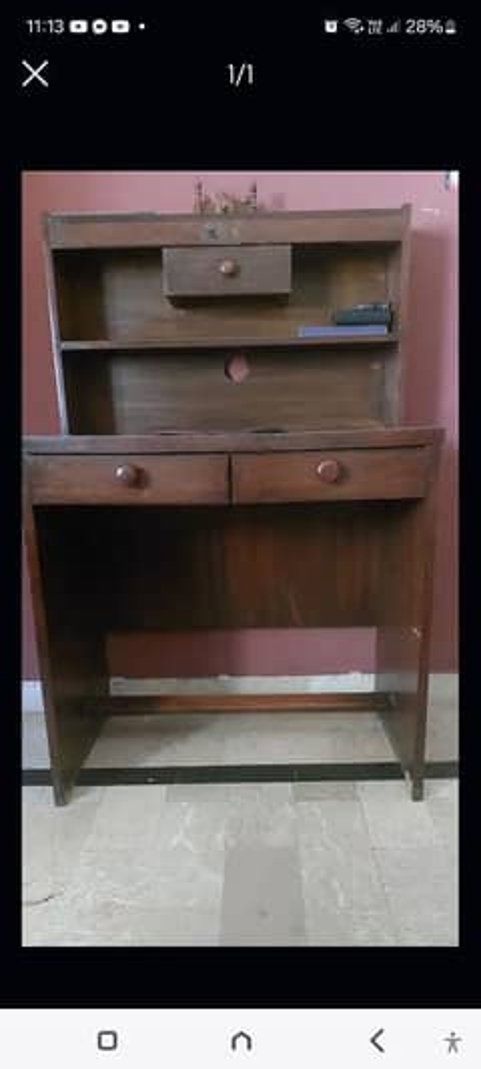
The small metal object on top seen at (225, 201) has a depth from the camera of 177.5 centimeters.
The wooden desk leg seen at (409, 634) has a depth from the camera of 169.2 centimeters.
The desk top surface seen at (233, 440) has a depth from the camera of 148.8 centimeters.
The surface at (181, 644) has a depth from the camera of 210.5 centimeters.
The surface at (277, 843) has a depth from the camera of 155.8 centimeters.
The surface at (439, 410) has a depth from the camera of 193.5 centimeters.
